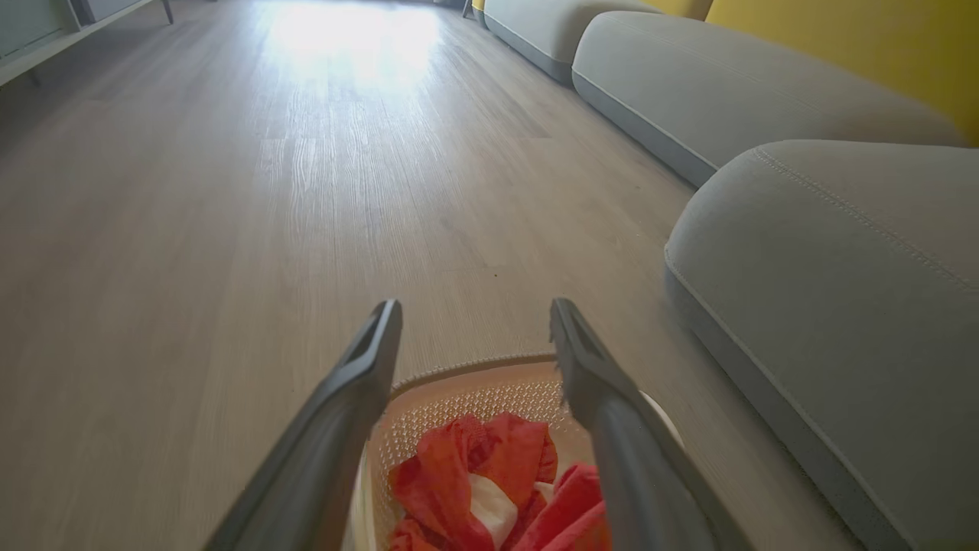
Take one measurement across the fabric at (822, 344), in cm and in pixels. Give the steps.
Real size ~ 46.2 cm
Opposite edges: (822, 141), (822, 490)
Size in the image = 490 - 141 = 349 px
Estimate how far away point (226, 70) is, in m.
1.41
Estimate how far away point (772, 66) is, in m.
0.90
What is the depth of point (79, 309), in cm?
58.1
